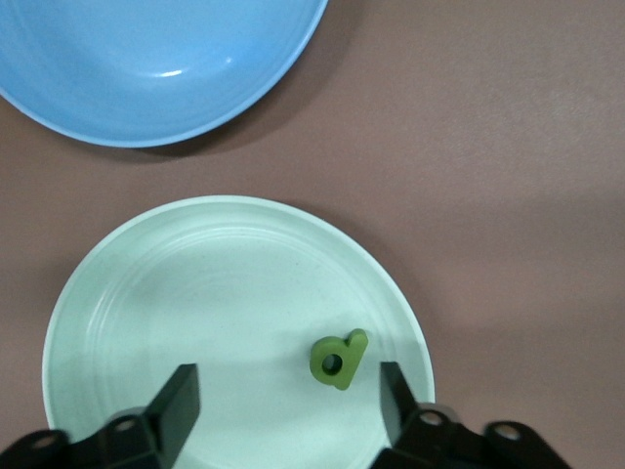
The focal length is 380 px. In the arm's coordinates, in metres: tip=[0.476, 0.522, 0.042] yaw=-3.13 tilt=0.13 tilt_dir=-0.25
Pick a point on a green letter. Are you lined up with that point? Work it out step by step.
Green letter: pixel (337, 359)
Going straight down, the gripper lands at: (303, 340)
Offset right in the image: about 0.019 m
Offset up in the image: about -0.008 m
Image right, in the arm's axes = (cos(yaw), sin(yaw)) = (cos(-3.13), sin(-3.13)) = (-1.000, -0.012)
Image up, in the arm's axes = (-sin(yaw), cos(yaw)) = (0.012, -1.000)
Move = offset right * image right + offset up * image up = 0.019 * (-1.000, -0.012) + (-0.008) * (0.012, -1.000) = (-0.019, 0.008) m
Target = tip + move = (0.476, 0.522) + (-0.019, 0.008) = (0.457, 0.530) m
Length of the move = sqrt((-0.019)^2 + 0.008^2) = 0.021 m
Lined up (within 0.02 m)? 0.021 >= 0.02, so no
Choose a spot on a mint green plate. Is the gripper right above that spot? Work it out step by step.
Mint green plate: pixel (195, 293)
Going straight down, the gripper lands at: (303, 340)
Offset right in the image: about -0.059 m
Offset up in the image: about 0.026 m
Image right, in the arm's axes = (cos(yaw), sin(yaw)) = (cos(-3.13), sin(-3.13)) = (-1.000, -0.012)
Image up, in the arm's axes = (-sin(yaw), cos(yaw)) = (0.012, -1.000)
Move = offset right * image right + offset up * image up = -0.059 * (-1.000, -0.012) + 0.026 * (0.012, -1.000) = (0.059, -0.025) m
Target = tip + move = (0.476, 0.522) + (0.059, -0.025) = (0.535, 0.497) m
Length of the move = sqrt(0.059^2 + (-0.025)^2) = 0.064 m
Lined up (within 0.02 m)? 0.064 >= 0.02, so no
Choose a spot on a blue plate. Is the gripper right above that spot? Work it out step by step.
Blue plate: pixel (146, 59)
Going straight down, the gripper lands at: (303, 340)
Offset right in the image: about -0.079 m
Offset up in the image: about 0.151 m
Image right, in the arm's axes = (cos(yaw), sin(yaw)) = (cos(-3.13), sin(-3.13)) = (-1.000, -0.012)
Image up, in the arm's axes = (-sin(yaw), cos(yaw)) = (0.012, -1.000)
Move = offset right * image right + offset up * image up = -0.079 * (-1.000, -0.012) + 0.151 * (0.012, -1.000) = (0.081, -0.150) m
Target = tip + move = (0.476, 0.522) + (0.081, -0.150) = (0.557, 0.372) m
Length of the move = sqrt(0.081^2 + (-0.150)^2) = 0.170 m
Lined up (within 0.02 m)? 0.170 >= 0.02, so no
